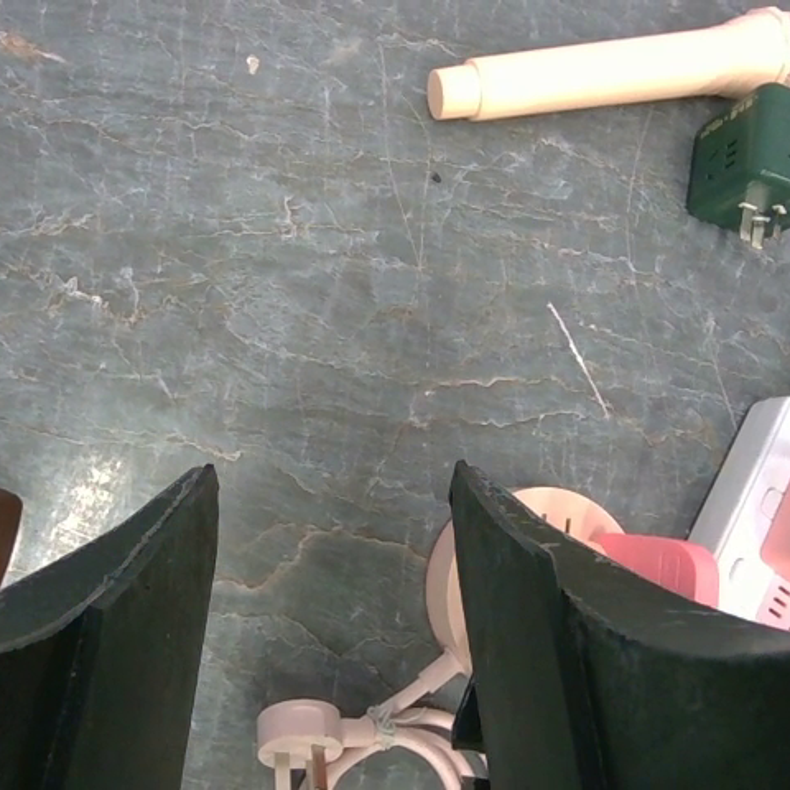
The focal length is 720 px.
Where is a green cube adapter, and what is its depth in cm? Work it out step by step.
Position in the image: (772, 147)
Edges: (757, 247), (778, 84)
Apparent span = sqrt((778 - 757)**2 + (247 - 84)**2) = 164 px
Actual span ~ 8.5 cm
Depth = focal length * actual span / apparent span = 720 * 8.5 / 164 = 37.3 cm
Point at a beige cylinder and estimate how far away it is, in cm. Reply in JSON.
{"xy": [715, 61], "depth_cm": 39.1}
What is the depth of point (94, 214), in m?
0.338
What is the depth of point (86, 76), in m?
0.347
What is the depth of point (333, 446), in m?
0.347
